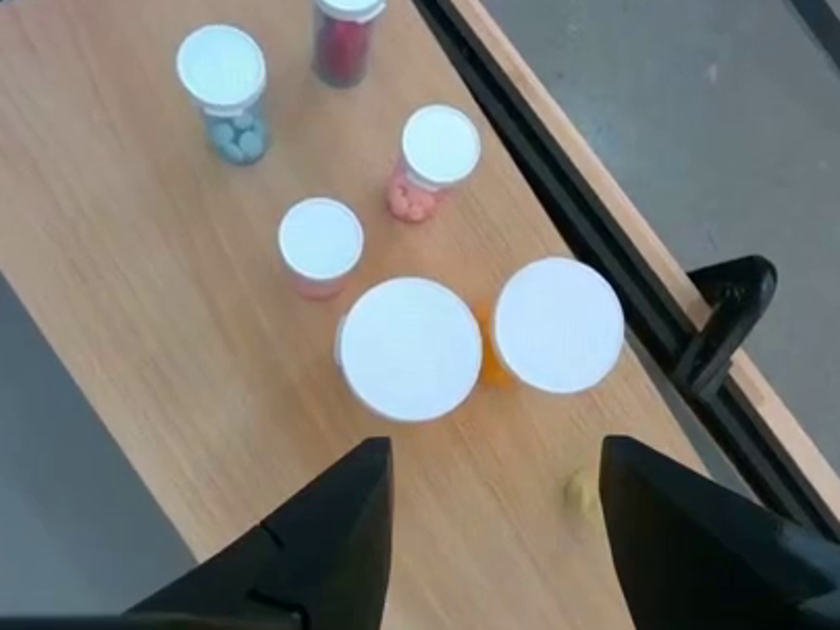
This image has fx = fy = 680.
In pixel coordinates, is x of the white cap located at <408, 337> minus x of the small bottle located at <219, 57> positive or negative?
Positive
To stop the white cap located at <408, 337> from being pushed sideways into the small bottle located at <219, 57>, which side of the white cap located at <408, 337> should a stopper go on, right or left, as the camera sees it?
Left
